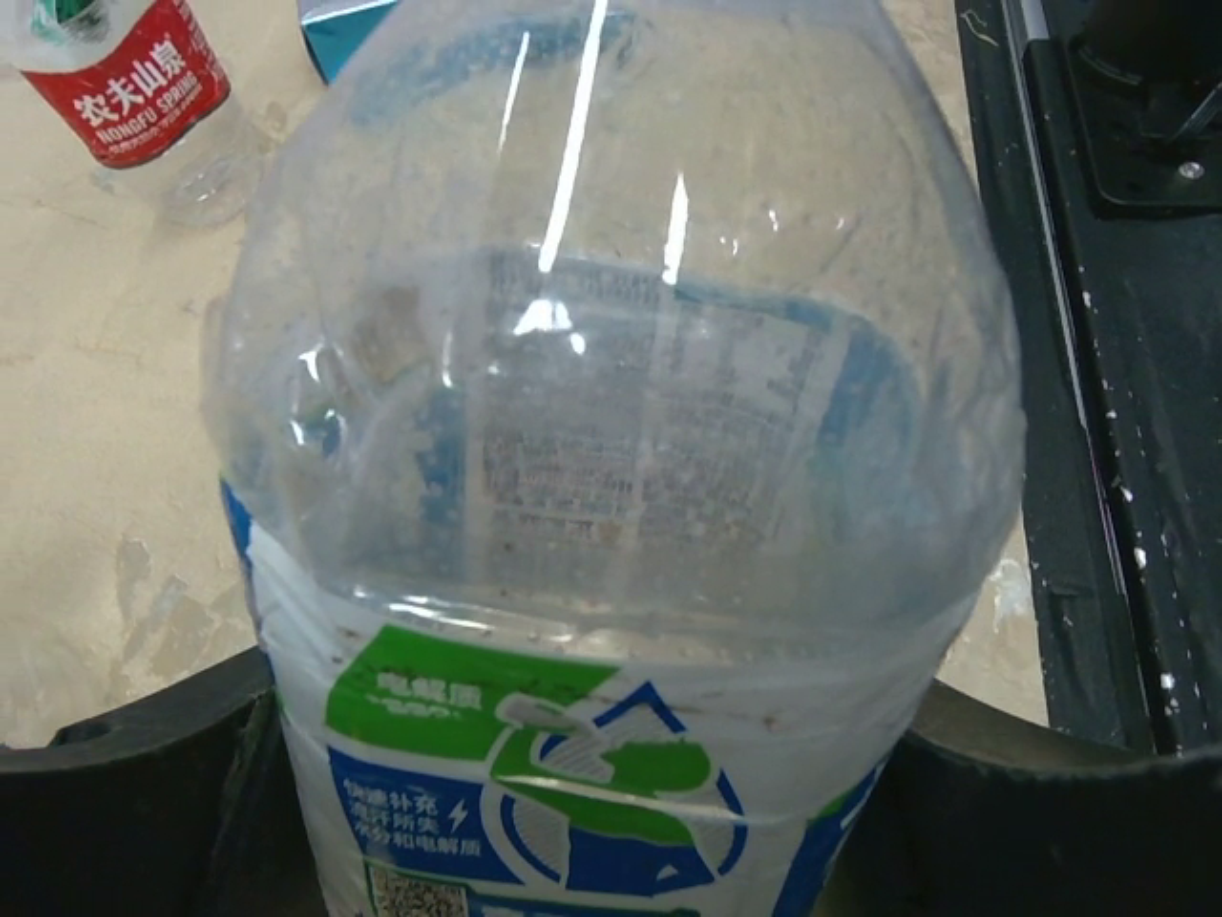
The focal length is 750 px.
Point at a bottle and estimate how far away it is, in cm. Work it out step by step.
Location: (128, 71)
Edges: (80, 137), (205, 40)
Span in pixels = sqrt((205 - 80)**2 + (137 - 40)**2) = 158 px
True span ~ 7.0 cm
Distance = focal length * true span / span in pixels = 750 * 7.0 / 158 = 33.2 cm
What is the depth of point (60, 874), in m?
0.055
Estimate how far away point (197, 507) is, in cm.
29.4
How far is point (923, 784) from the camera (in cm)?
6.7
